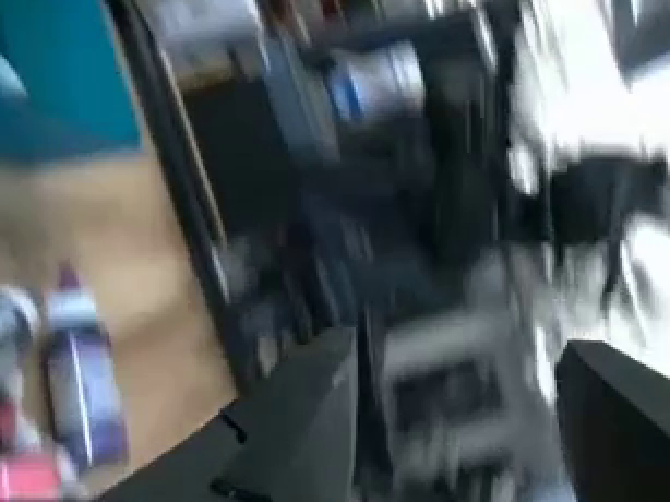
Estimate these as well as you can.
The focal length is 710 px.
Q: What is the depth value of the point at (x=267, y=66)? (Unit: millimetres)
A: Around 1196 mm
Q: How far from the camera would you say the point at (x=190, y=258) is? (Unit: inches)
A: Around 27.0 in
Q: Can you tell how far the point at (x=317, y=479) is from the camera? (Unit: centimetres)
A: Around 7.2 cm
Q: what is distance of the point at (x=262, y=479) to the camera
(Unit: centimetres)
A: Around 6.3 cm
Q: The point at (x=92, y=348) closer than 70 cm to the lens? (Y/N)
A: Y
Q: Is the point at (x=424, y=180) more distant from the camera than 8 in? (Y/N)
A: Y
